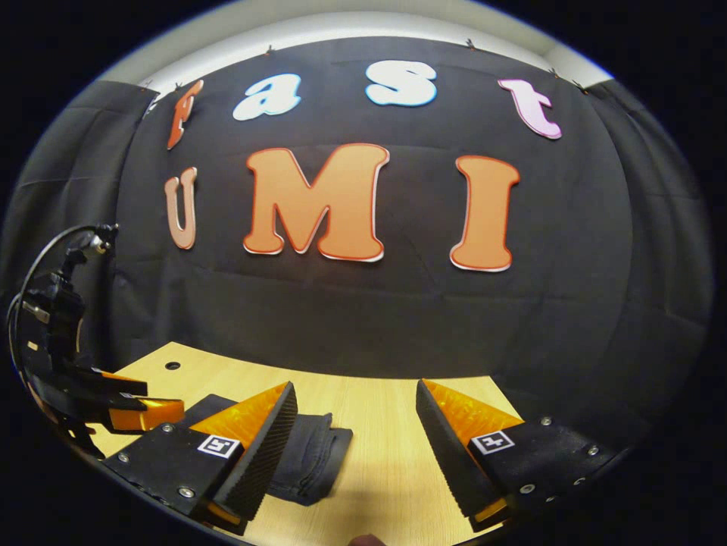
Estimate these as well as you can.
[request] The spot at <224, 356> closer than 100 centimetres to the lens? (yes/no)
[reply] yes
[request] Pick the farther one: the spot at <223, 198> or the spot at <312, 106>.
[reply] It would be the spot at <223, 198>.
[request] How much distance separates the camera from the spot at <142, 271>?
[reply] 61.3 centimetres or so.
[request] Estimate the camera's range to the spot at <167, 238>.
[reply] Close to 59.2 centimetres.
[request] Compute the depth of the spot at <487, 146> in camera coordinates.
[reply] 44.1 centimetres from the camera.
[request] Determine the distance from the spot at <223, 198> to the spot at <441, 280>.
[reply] Around 59.2 centimetres.
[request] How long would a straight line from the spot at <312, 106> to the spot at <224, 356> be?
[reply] Approximately 87.6 centimetres.
